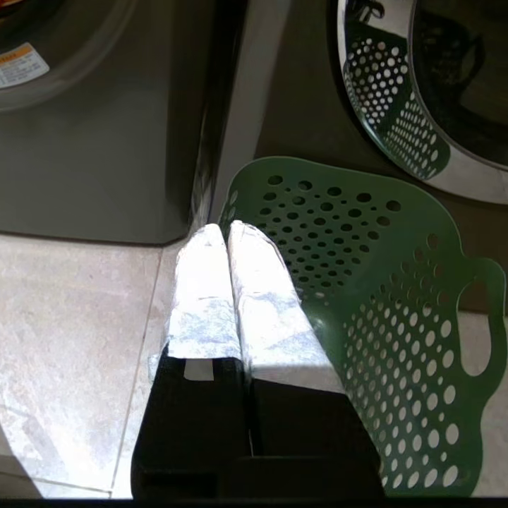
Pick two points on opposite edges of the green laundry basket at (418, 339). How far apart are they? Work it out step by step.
Real size ~ 34.6 cm
Endpoints: (307, 161), (481, 440)
Size in the image = sqrt((481 - 307)**2 + (440 - 161)**2) = 329 px
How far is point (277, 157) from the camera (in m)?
0.57
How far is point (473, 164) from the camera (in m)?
0.52
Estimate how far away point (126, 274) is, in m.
0.81
